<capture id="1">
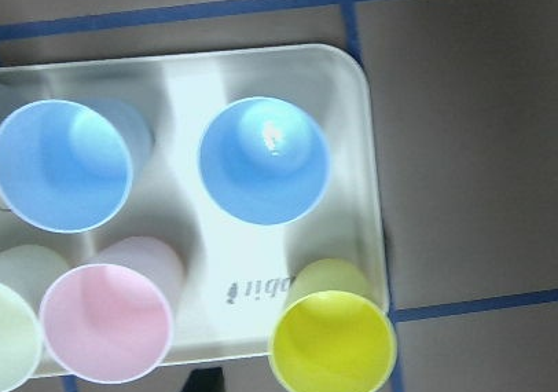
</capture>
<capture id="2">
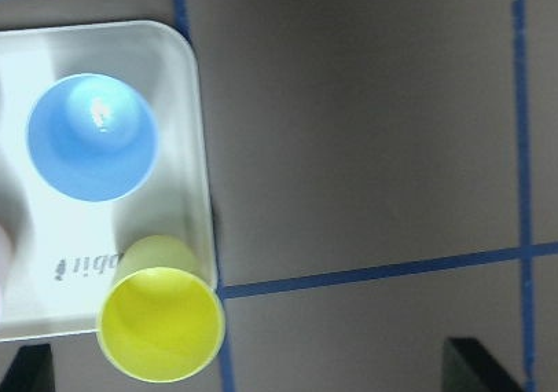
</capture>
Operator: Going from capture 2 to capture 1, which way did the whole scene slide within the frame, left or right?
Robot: right
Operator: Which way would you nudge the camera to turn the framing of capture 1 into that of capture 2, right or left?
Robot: right
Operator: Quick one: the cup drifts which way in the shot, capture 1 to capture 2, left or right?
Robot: left
